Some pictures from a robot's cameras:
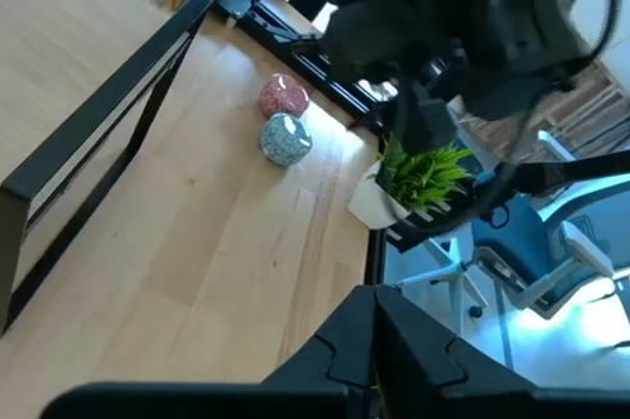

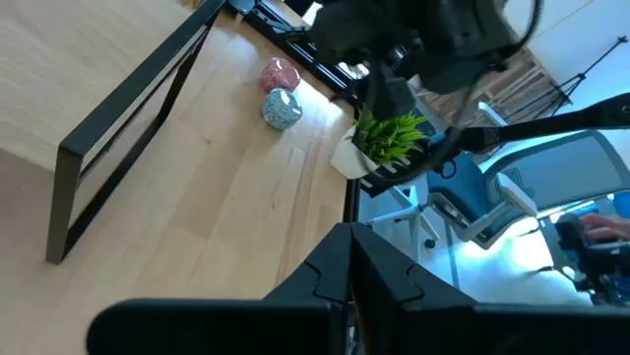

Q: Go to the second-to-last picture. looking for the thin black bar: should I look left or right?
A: left
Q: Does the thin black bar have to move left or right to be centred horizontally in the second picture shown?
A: right
